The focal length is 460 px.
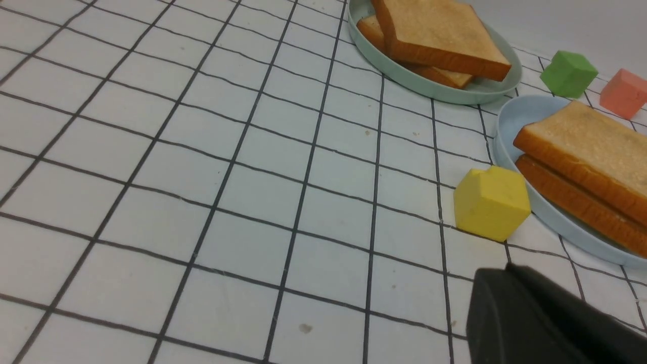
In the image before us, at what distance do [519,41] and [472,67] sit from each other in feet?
0.61

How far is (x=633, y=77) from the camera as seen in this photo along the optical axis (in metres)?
0.50

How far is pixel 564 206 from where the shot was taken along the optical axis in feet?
1.13

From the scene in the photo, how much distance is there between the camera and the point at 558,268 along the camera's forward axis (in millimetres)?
314

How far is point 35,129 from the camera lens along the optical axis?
0.26 m

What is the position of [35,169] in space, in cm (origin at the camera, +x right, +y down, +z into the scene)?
(-15.7, -1.0, 24.7)

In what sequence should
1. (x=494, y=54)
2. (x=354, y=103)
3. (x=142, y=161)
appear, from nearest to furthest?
1. (x=142, y=161)
2. (x=354, y=103)
3. (x=494, y=54)

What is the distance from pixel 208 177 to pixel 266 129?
64 millimetres

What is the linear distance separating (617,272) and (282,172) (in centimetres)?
25.1

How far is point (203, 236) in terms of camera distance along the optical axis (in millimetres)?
249

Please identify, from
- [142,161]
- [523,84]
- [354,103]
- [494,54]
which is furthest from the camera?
[523,84]

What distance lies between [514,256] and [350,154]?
0.13 meters

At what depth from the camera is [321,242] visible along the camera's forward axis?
27.0 cm

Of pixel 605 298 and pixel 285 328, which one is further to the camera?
pixel 605 298

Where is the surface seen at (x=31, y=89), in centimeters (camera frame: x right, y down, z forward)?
(-18.3, -6.1, 28.4)

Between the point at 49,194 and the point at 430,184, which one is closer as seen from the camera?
the point at 49,194

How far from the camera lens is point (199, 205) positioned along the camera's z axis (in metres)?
0.26

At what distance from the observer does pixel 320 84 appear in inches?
14.96

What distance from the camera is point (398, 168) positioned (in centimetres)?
33.7

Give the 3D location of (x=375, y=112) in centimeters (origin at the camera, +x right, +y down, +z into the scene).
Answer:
(4.0, -6.2, 37.6)

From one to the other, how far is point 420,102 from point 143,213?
257mm

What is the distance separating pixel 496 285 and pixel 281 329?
145 millimetres

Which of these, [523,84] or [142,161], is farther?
[523,84]
